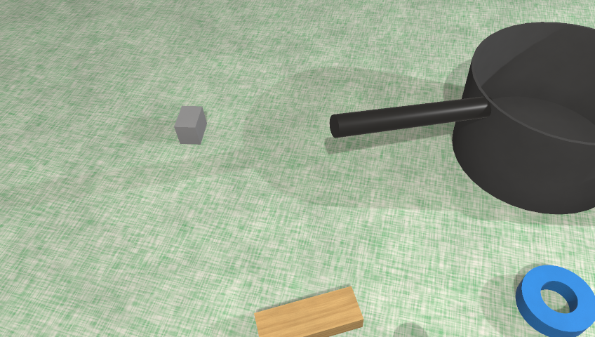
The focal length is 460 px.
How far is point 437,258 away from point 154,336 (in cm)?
29.5

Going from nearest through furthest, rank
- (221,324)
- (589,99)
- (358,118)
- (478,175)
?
(358,118), (221,324), (478,175), (589,99)

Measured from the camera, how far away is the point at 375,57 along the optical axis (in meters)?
0.700

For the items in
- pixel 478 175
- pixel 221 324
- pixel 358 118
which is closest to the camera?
pixel 358 118

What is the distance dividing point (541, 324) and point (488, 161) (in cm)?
17.2

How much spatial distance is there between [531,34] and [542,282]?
29.8cm

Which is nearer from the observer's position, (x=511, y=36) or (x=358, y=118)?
(x=358, y=118)

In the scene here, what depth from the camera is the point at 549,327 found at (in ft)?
1.344

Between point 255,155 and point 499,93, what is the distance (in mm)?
340

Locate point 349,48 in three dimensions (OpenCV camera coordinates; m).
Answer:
(0.082, -0.190, 0.718)

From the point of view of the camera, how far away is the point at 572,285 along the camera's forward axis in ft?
1.414

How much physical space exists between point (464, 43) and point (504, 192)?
30.3 cm

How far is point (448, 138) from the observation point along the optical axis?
584mm

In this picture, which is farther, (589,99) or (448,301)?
(589,99)

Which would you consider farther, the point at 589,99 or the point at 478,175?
the point at 589,99

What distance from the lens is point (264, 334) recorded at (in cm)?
41.5

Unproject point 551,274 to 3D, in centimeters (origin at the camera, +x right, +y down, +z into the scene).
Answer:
(24.4, 10.2, 43.9)

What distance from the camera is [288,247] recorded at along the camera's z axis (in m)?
0.494

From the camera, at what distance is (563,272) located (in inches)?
17.30

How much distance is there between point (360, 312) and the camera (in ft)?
1.391

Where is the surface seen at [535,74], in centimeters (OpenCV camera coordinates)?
(30.9, -12.3, 59.2)

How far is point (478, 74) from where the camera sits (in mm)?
562

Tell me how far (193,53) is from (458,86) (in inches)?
16.11
